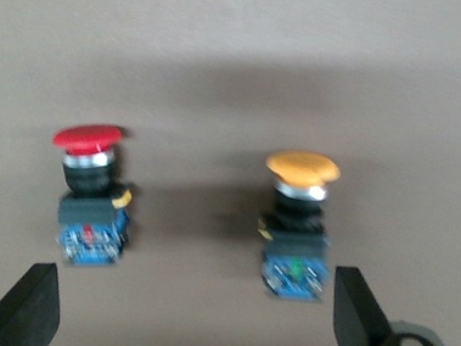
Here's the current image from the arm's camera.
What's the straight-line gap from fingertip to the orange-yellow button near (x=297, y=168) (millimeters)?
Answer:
115 mm
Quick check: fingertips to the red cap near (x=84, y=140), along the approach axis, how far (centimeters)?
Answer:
10.3 cm
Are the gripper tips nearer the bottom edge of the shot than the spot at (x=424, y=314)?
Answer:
no
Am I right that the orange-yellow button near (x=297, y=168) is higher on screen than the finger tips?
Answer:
yes
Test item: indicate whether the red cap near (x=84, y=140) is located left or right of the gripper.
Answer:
left
